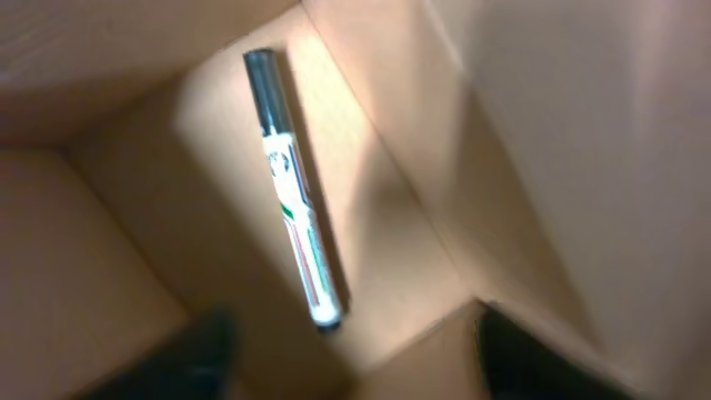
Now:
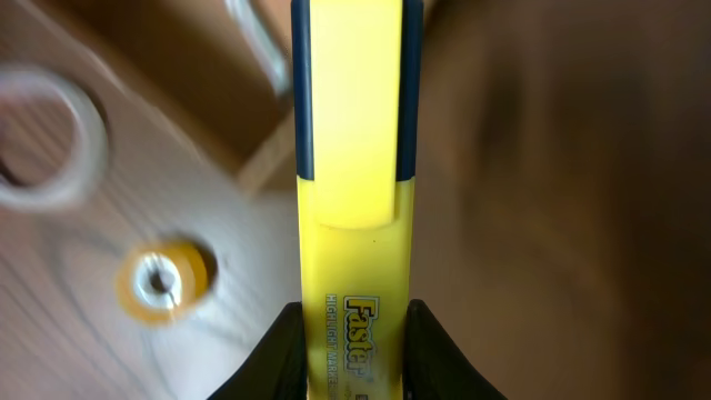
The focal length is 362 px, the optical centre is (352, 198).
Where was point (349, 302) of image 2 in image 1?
moved
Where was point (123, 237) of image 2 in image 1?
out of view
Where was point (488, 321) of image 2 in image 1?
out of view
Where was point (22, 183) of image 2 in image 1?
out of view
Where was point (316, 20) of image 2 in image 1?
moved
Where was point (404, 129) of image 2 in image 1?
moved
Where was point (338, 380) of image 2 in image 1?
moved
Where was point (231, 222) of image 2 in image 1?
out of view
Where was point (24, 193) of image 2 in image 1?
out of view
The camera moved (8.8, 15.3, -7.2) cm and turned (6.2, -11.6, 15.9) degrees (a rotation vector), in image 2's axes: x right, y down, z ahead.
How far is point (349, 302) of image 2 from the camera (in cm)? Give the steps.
Same point in image 1: it moved, so can't triangulate
Depth ≈ 7.2 cm
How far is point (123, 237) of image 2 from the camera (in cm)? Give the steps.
Same point in image 1: out of view, so can't triangulate
Depth ≈ 25.6 cm
